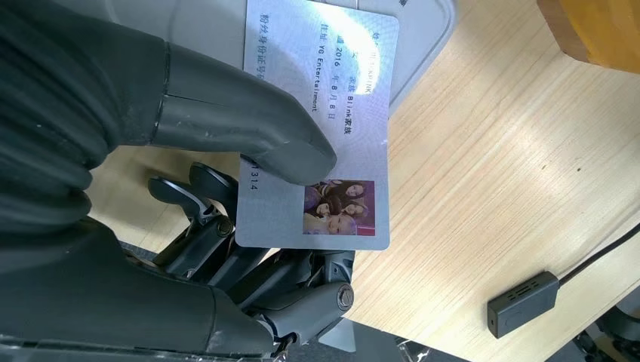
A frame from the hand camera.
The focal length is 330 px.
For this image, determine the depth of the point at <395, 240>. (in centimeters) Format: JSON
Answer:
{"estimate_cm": 24.9}
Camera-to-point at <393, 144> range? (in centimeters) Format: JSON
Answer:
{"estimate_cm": 21.0}
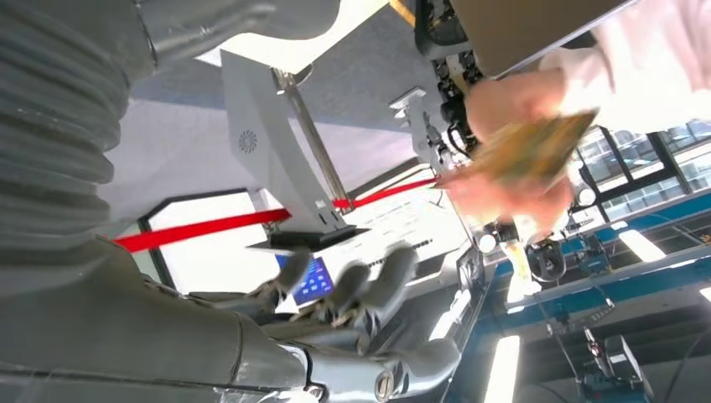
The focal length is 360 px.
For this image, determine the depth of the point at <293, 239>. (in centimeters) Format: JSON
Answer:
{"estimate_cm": 130.6}
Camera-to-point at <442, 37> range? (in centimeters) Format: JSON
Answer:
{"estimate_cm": 82.5}
